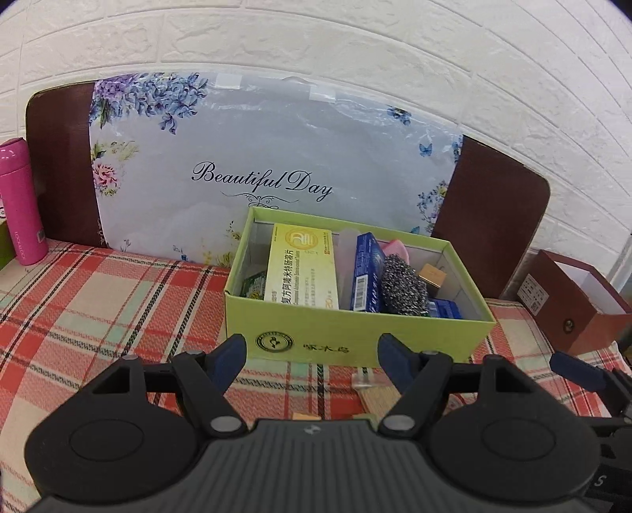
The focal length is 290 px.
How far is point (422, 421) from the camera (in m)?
0.060
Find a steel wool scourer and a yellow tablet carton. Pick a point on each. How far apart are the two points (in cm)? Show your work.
Steel wool scourer: pixel (403, 286), depth ≈ 28.1 cm
Yellow tablet carton: pixel (302, 272), depth ≈ 28.0 cm
Difference across the image ≈ 10.0 cm
Depth difference = 28.1 - 28.0 = 0.1 cm
Distance = √(difference across the image² + depth difference²) = √(10.0² + 0.1²) = 10.0 cm
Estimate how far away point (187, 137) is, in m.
0.301
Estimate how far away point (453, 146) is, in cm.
32.2
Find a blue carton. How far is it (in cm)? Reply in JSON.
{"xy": [367, 272], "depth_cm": 28.7}
